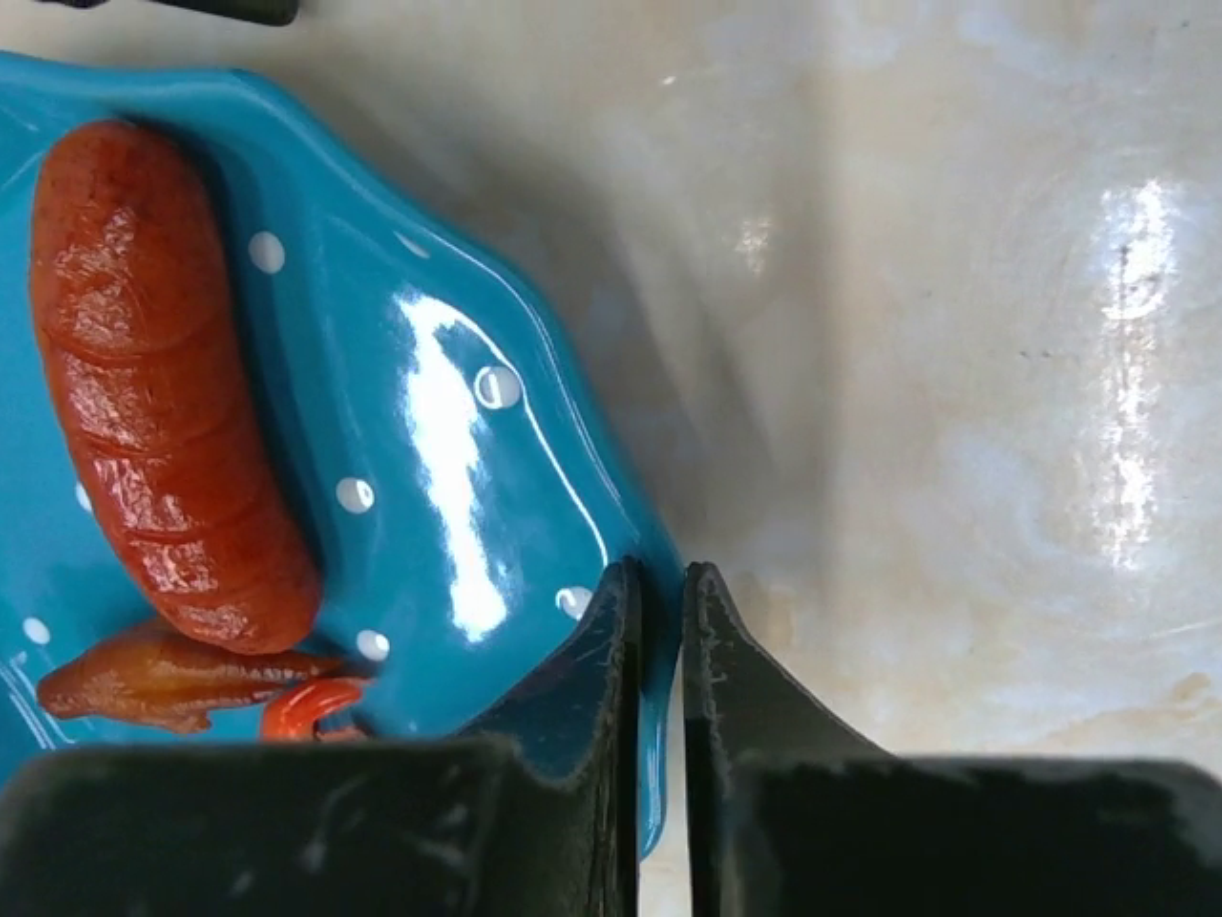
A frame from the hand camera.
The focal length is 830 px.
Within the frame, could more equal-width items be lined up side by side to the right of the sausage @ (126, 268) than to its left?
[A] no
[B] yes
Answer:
B
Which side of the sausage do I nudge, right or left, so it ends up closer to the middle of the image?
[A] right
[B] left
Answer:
B
